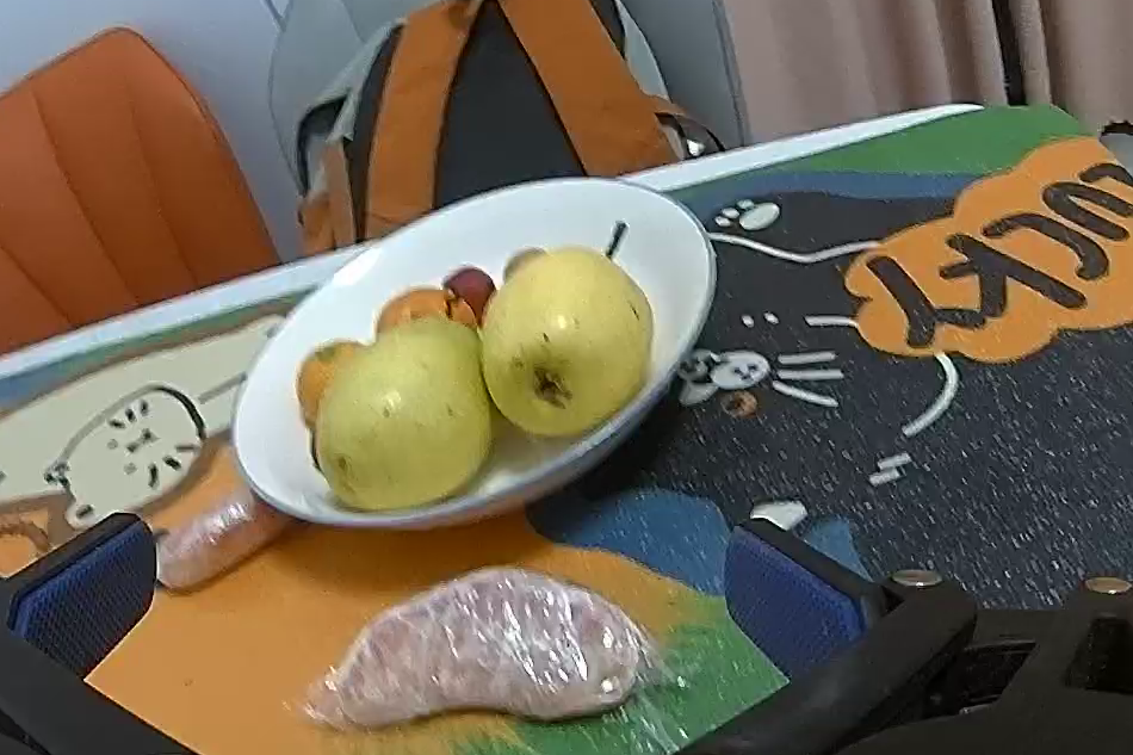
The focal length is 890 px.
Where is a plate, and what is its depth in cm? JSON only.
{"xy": [664, 251], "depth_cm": 35.2}
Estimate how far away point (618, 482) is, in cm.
30.5
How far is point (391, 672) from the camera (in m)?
0.26
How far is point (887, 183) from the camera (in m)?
0.37
